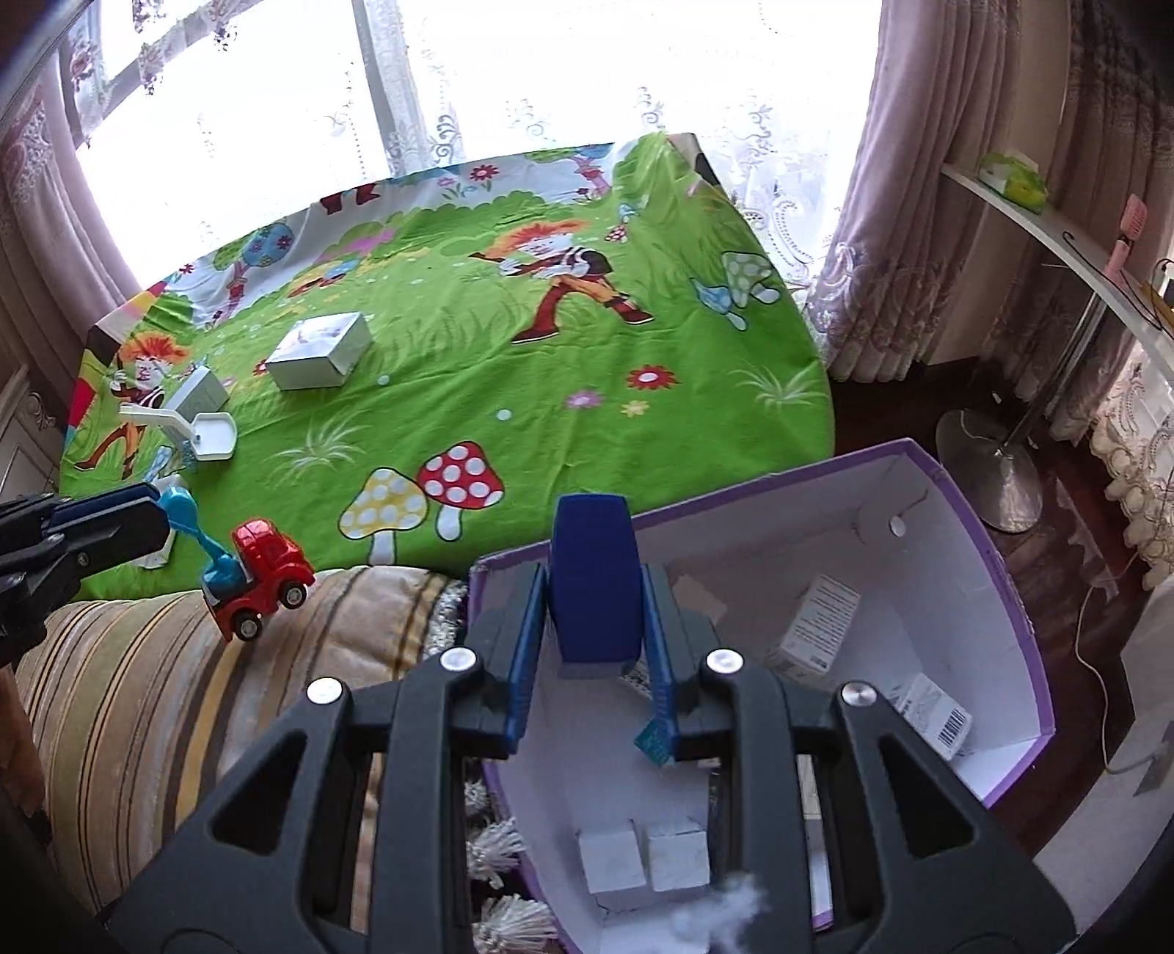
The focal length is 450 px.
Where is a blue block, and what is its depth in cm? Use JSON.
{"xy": [596, 597], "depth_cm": 11.2}
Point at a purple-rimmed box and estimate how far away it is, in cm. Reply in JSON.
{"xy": [939, 610], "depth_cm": 24.7}
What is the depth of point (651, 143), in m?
0.453
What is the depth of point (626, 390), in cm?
31.4
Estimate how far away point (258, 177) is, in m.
0.536
